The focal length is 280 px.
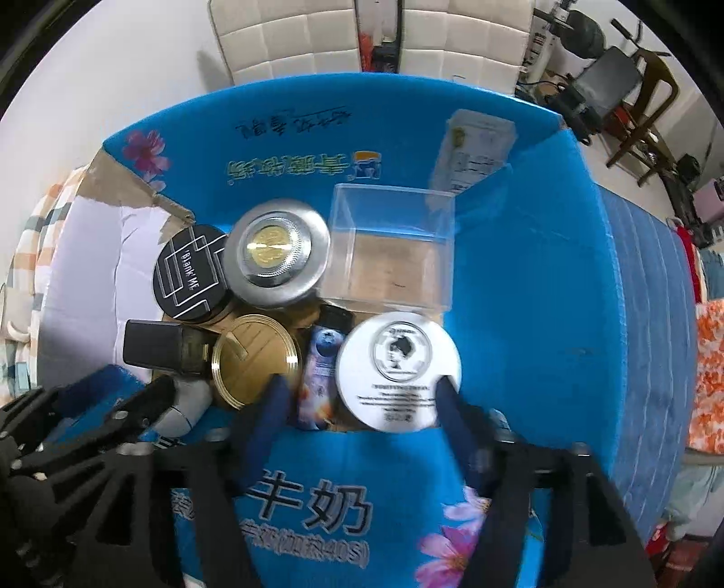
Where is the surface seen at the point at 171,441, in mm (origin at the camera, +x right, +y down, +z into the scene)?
(-123, 88, 137)

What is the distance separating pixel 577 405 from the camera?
0.092 meters

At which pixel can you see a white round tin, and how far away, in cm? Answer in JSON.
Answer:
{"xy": [398, 371], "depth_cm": 14.3}

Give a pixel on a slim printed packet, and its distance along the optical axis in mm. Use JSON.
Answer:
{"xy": [318, 380], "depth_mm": 160}

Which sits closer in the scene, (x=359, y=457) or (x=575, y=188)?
(x=575, y=188)

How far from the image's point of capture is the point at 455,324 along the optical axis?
181 millimetres

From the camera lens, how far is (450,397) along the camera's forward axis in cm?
10.1

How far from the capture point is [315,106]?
4.85 inches

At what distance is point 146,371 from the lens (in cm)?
18.2

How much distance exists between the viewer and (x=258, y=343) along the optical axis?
0.161 metres

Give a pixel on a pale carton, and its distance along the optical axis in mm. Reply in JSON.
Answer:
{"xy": [475, 149], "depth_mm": 134}

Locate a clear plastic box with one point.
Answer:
[394, 249]

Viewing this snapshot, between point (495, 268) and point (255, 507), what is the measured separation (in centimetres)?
19.2

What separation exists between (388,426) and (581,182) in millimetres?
164

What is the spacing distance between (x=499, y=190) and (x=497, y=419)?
136 millimetres

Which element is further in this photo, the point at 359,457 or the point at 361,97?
the point at 359,457

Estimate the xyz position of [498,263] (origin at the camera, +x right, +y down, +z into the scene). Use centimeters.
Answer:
(8.4, -2.7, 15.2)

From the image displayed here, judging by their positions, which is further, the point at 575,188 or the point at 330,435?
the point at 330,435

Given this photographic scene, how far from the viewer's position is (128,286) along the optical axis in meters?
0.173

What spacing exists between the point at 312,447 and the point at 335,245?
123 mm

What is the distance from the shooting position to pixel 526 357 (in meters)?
0.126
